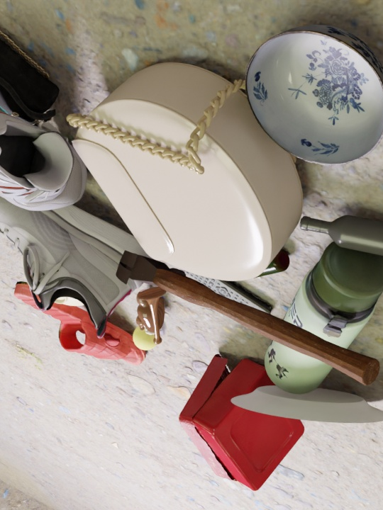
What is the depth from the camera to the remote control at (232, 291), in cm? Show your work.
Edges: (183, 271), (272, 307)
True size across the line of sight: about 11.8 cm
Size in pixels = sqrt((272 - 183)^2 + (307 - 271)^2) = 96 px
Focal length: about 650 px
Distance from the camera = focal length * true size / size in pixels = 650 * 11.8 / 96 = 79.9 cm
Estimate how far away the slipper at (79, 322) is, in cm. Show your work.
Edges: (14, 294), (144, 359)
True size across the line of sight: about 22.8 cm
Size in pixels = sqrt((144 - 14)^2 + (359 - 294)^2) = 145 px
Distance from the camera = focal length * true size / size in pixels = 650 * 22.8 / 145 = 102.2 cm
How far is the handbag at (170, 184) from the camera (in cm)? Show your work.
Edges: (129, 76), (265, 271)
True size across the line of sight: about 22.4 cm
Size in pixels = sqrt((265 - 129)^2 + (271 - 76)^2) = 238 px
Distance from the camera = focal length * true size / size in pixels = 650 * 22.4 / 238 = 61.2 cm
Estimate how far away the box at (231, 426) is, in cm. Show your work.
Edges: (196, 385), (286, 456)
True size across the line of sight: about 16.1 cm
Size in pixels = sqrt((286 - 196)^2 + (456 - 385)^2) = 115 px
Distance from the camera = focal length * true size / size in pixels = 650 * 16.1 / 115 = 91.0 cm
